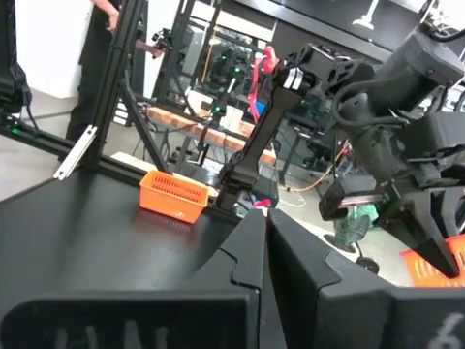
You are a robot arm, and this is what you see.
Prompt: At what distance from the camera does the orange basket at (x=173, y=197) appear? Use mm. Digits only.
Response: 684

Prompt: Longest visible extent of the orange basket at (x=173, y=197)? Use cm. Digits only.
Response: 14.6

